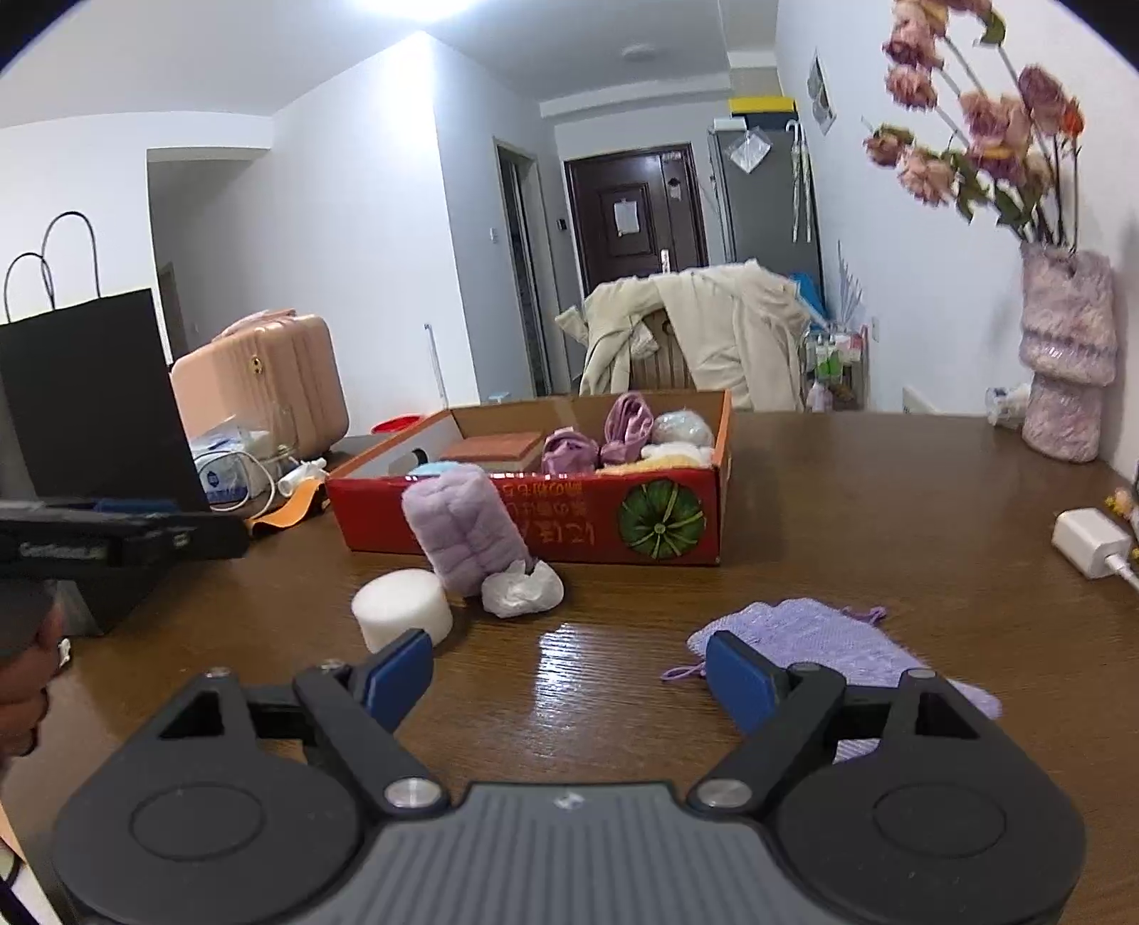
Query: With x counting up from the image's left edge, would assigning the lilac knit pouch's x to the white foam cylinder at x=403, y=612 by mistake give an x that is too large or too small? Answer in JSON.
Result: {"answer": "too large"}
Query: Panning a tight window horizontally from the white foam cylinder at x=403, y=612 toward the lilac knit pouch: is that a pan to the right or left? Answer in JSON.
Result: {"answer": "right"}
